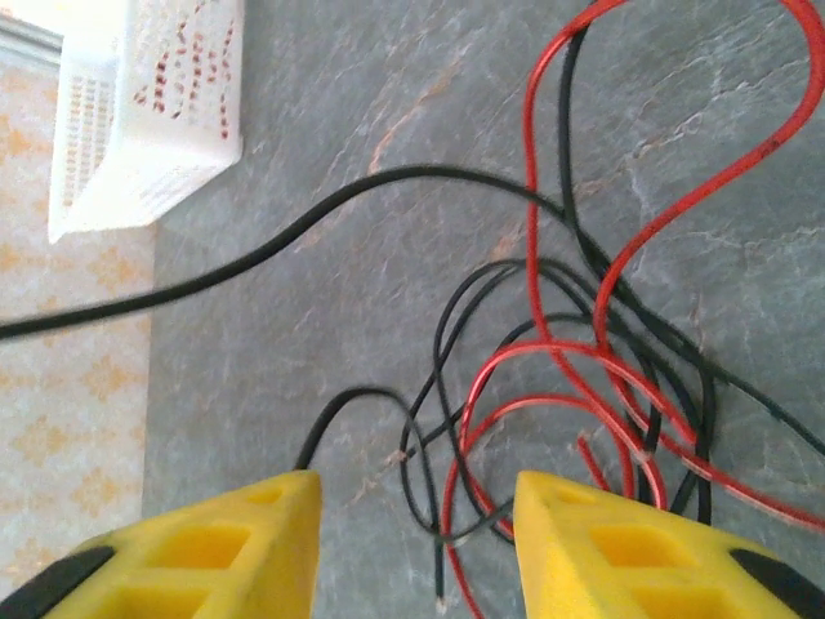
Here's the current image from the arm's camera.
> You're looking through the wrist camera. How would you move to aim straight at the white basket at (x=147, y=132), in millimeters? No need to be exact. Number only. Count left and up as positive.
+194, +27
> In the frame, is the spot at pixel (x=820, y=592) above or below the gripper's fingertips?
below
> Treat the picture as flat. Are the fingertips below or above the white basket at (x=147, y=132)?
below
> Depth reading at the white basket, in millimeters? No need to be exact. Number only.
359
